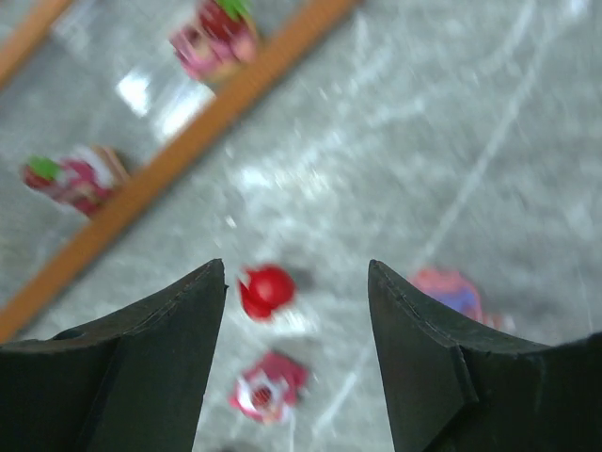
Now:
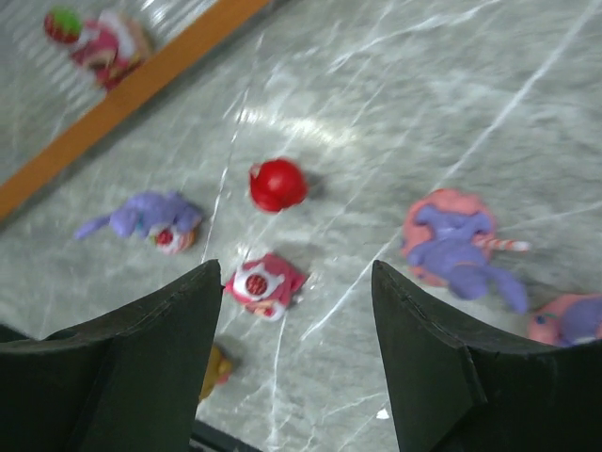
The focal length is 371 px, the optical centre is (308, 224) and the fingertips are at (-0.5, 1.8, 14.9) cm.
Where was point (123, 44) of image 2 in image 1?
[100, 174]
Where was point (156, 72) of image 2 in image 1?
[135, 194]
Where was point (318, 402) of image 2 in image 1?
out of view
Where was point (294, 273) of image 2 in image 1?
[296, 368]
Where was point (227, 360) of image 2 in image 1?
out of view
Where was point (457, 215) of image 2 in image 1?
[443, 293]
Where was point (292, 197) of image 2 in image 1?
[281, 299]
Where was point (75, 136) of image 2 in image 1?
[62, 261]
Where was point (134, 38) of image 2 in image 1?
[111, 166]
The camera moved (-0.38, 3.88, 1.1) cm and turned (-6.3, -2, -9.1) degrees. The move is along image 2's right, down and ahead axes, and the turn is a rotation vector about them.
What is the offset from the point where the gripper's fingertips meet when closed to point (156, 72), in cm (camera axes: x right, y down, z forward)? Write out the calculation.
Same point in image 1: (135, 194)
Lens distortion: small
With the camera's turn undone = (135, 194) rotated by (6.3, 2, 9.1) degrees = (158, 127)
Parallax in y = 127 - 72 = 55 px
Pixels from centre = 127 - 224 = -97 px
Depth = (focal length * move down - pixels from centre * move ahead) / parallax = (371 * 3.88 - (-97) * 1.1) / 55 = (1439.48 - (-106.7)) / 55 = 1546.18 / 55 = 28.1 cm
Right of the camera ~ -11.7 cm
Down from the camera ~ -11.7 cm
Offset = (right, down, depth) - fingertips = (-11.7, -11.7, 28.1) - (-0.5, 1.8, 14.9) = (-11.2, -13.5, 13.2) cm
Would the fingertips close on that exact spot? no
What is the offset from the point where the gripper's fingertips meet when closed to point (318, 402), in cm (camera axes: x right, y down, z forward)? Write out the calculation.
Same point in image 1: out of view, so can't triangulate
Depth ~ 28.7 cm
Right of the camera = (x - centre x) * depth / focal length = (318 - 308) * 28.7 / 371 = 0.8 cm
Down from the camera = (y - centre y) * depth / focal length = (402 - 224) * 28.7 / 371 = 13.8 cm
Offset = (right, down, depth) - fingertips = (0.8, 13.8, 28.7) - (-0.5, 1.8, 14.9) = (1.3, 12.0, 13.8) cm
Would the fingertips close on that exact spot? no
